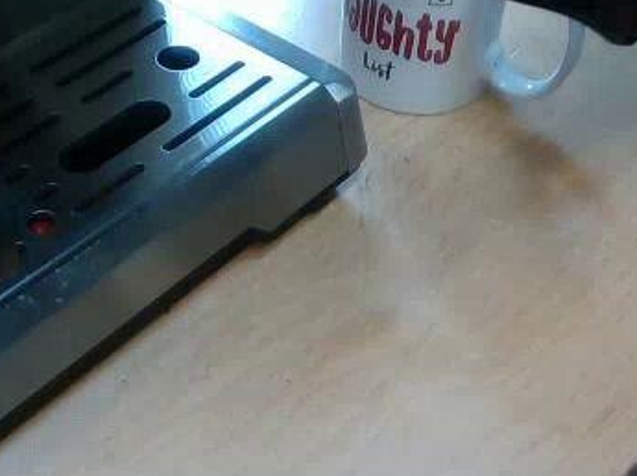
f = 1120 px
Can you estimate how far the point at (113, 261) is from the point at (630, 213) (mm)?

Approx. 246 mm

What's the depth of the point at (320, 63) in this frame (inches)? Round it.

Approx. 20 in

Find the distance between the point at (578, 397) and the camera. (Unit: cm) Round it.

Approx. 44 cm

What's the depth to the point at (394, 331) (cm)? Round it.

Approx. 46 cm

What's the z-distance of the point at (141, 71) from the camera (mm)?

Approx. 488 mm

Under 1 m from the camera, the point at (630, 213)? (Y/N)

Y

